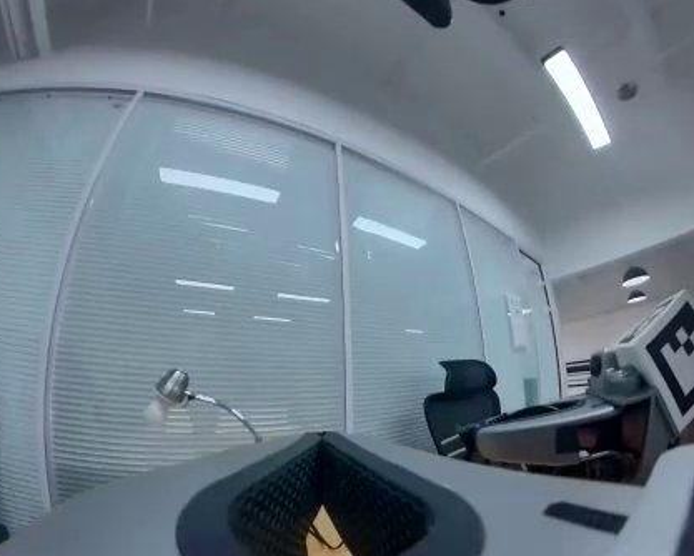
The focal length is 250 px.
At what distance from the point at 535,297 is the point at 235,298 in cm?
303.4

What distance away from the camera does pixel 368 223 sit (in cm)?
132.2

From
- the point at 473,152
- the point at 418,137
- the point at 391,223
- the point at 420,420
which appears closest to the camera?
the point at 420,420

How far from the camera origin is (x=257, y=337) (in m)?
0.835

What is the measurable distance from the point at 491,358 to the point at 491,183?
210.4 centimetres

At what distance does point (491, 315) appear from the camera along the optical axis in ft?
5.762

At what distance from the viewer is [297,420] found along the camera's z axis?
0.802 m

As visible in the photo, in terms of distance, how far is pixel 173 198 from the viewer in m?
0.832

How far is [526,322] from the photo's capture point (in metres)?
2.143

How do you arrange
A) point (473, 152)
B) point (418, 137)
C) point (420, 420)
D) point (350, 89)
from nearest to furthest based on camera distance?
1. point (420, 420)
2. point (350, 89)
3. point (418, 137)
4. point (473, 152)

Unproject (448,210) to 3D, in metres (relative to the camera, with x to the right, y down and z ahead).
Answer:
(0.774, -0.523, 1.872)

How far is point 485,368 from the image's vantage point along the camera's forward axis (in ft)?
3.560

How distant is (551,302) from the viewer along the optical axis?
112.08 inches

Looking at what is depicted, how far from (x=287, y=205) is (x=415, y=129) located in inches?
64.98

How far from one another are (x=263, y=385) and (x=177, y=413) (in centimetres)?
30.6

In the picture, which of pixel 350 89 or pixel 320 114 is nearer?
pixel 320 114

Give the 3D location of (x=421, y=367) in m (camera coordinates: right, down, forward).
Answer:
(0.386, 0.442, 1.198)

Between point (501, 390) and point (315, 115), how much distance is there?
7.312 feet

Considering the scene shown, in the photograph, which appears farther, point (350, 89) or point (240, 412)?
point (350, 89)

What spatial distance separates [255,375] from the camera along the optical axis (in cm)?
78.5

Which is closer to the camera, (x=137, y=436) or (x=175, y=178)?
(x=137, y=436)

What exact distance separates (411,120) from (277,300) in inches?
82.90

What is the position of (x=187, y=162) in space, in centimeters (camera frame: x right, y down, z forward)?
(-65.7, -51.1, 90.7)
